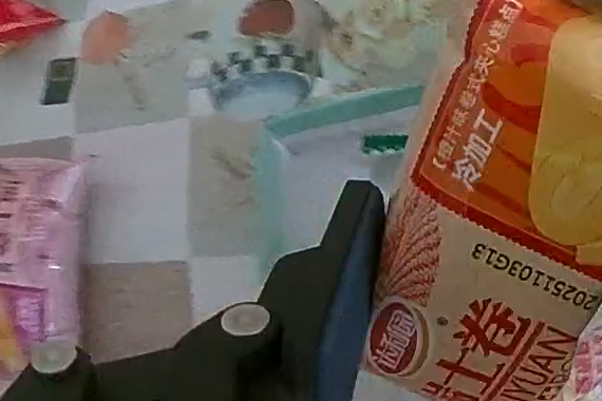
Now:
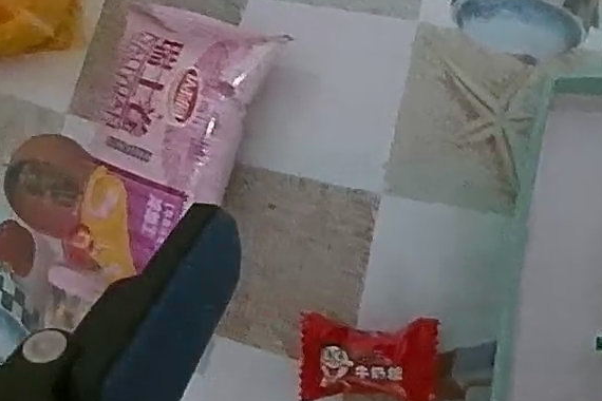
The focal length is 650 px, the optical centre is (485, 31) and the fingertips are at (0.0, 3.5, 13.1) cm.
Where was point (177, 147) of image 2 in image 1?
[29, 255]
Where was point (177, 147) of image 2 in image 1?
[29, 255]
